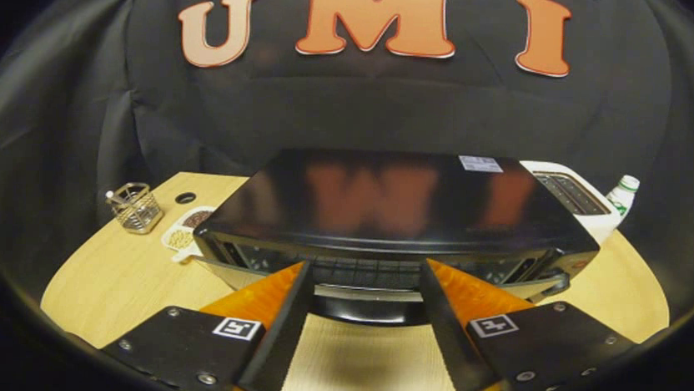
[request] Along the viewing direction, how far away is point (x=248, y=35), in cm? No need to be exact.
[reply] 53 cm
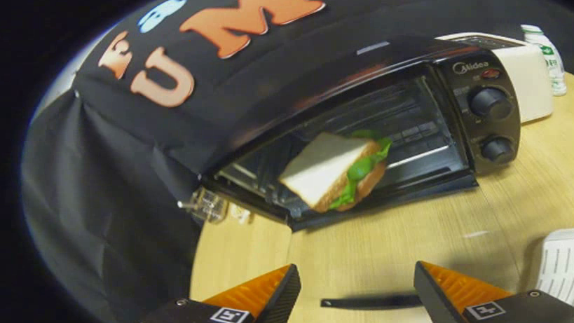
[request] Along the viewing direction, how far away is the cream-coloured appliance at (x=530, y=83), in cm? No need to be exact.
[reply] 14 cm
